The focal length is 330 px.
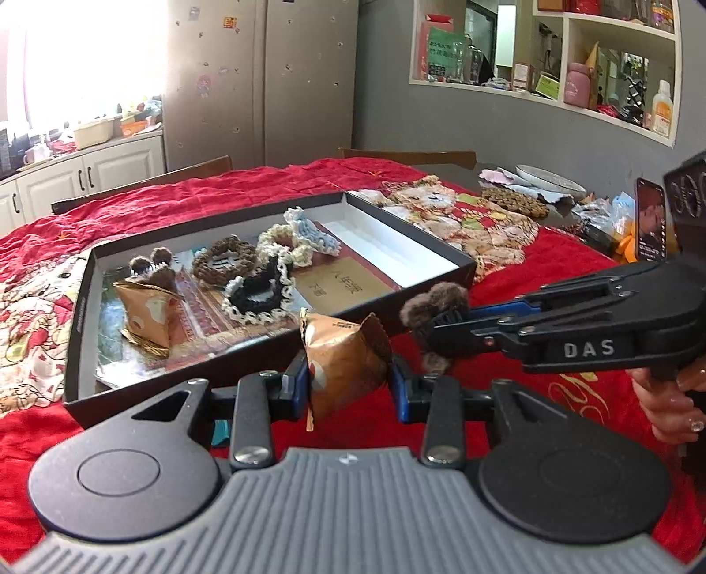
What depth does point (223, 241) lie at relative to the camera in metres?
0.32

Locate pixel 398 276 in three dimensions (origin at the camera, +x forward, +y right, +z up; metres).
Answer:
(0.308, 0.046, 0.004)

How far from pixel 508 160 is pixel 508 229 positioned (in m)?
0.67

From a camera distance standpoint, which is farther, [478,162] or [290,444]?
[478,162]

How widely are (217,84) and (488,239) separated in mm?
1258

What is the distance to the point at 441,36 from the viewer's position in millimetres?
1007

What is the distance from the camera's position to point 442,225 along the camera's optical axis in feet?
1.41

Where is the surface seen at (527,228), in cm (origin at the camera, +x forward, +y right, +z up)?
(44.8, 27.3, 8.0)

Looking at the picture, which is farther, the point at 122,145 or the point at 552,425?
the point at 122,145

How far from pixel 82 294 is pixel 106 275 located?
0.07 meters

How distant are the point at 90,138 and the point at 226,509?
1933 mm

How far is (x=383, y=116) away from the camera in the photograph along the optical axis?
1.41m

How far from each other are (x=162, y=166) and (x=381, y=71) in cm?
118.7

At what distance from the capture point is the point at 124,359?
7.51 inches

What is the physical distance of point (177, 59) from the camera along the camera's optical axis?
3.123 feet

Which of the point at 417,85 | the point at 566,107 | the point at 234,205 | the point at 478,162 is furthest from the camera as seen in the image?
the point at 417,85

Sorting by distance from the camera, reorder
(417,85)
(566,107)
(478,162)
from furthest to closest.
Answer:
(417,85), (478,162), (566,107)

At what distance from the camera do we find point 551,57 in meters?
1.51

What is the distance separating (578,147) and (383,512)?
1.02 metres

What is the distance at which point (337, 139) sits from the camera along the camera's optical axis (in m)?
1.53

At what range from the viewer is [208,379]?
16.2 cm

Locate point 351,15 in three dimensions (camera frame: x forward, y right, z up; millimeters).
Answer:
(1205, 10, 1280)

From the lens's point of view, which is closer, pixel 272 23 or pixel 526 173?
pixel 526 173
